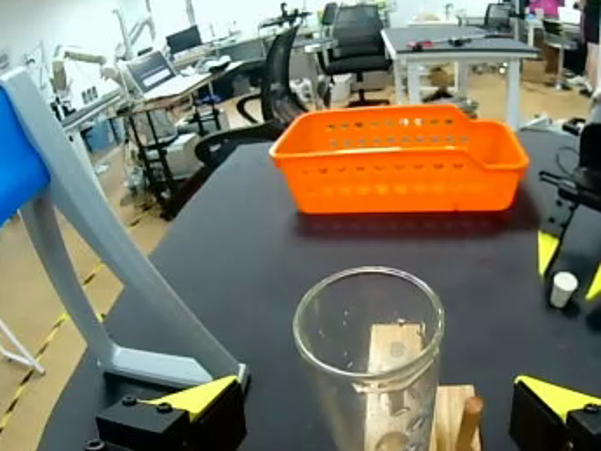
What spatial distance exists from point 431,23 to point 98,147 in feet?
13.648

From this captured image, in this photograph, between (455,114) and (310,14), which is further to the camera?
(310,14)

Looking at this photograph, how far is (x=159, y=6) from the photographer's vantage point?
5232mm

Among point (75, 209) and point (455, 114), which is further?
point (455, 114)

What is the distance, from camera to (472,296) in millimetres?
298

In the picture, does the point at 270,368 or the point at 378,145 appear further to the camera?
the point at 378,145

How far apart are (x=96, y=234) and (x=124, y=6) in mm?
6656

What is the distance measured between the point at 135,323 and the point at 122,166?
11.735 ft

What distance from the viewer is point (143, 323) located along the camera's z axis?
1.202 feet

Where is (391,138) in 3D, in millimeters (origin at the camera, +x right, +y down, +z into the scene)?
(125, -125, 504)

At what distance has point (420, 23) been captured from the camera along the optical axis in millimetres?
3005

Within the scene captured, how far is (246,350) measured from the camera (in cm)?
30.9

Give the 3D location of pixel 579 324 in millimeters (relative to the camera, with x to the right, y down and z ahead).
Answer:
(232, 84, 239)

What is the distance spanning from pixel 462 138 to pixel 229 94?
4.731 metres

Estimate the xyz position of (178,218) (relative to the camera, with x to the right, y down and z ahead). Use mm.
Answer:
(-184, -12, 535)

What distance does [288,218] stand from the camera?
466 millimetres

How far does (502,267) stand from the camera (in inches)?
12.56

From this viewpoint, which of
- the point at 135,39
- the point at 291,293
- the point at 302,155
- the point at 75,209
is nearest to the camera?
the point at 75,209

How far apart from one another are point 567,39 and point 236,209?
13.742 feet

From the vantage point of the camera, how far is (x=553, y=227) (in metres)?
0.279

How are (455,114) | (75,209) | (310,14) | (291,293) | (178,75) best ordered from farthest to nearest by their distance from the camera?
(310,14) → (178,75) → (455,114) → (291,293) → (75,209)

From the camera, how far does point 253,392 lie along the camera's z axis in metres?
0.272

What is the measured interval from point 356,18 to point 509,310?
3.177m
